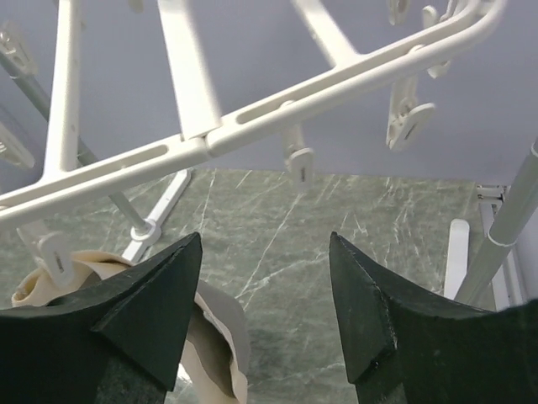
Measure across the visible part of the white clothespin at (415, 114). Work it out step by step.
Physical span ≈ 2.5 cm
Edges: (389, 111), (431, 116)
Span in the image = √((431 − 389)² + (116 − 111)²) = 42 px
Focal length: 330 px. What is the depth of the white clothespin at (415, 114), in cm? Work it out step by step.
Depth = focal length × physical span ÷ span in the image = 330 × 2.5 ÷ 42 = 19.6 cm
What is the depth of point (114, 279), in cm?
9.3
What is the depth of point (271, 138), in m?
0.706
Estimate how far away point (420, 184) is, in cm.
67.1
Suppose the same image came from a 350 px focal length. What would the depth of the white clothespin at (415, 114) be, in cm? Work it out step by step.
Depth = focal length × physical span ÷ span in the image = 350 × 2.5 ÷ 42 = 20.8 cm
